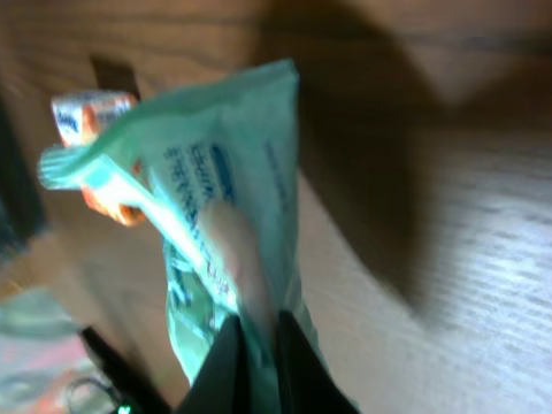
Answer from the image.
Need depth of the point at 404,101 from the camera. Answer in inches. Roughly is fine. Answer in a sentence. The point at 404,101 has a depth from the camera of 4 in.
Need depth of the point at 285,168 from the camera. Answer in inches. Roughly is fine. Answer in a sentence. The point at 285,168 has a depth from the camera of 4 in.
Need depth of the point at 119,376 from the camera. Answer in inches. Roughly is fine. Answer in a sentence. The point at 119,376 has a depth from the camera of 20 in.
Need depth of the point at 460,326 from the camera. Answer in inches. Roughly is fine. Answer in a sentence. The point at 460,326 has a depth from the camera of 5 in.
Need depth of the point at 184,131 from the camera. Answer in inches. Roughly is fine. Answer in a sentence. The point at 184,131 has a depth from the camera of 4 in.
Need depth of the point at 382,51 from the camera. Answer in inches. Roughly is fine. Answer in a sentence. The point at 382,51 has a depth from the camera of 4 in.
